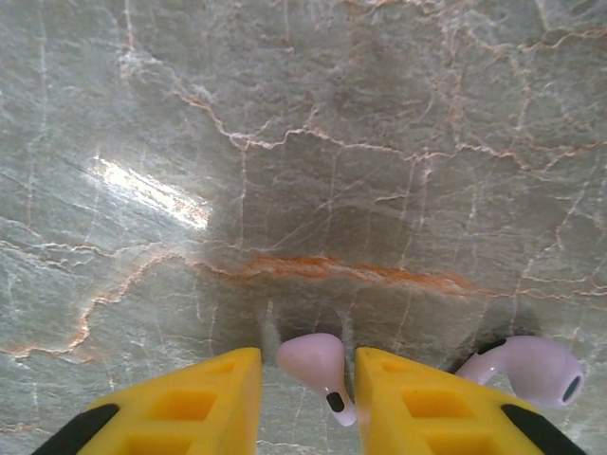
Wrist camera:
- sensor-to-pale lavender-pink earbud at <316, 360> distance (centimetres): 8.6
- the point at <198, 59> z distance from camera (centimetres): 7.1
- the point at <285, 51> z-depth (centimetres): 7.0
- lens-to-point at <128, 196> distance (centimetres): 8.2
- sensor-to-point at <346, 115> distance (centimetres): 7.4
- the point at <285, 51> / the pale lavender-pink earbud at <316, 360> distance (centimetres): 6.7
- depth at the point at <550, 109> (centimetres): 7.2
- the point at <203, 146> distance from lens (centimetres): 7.7
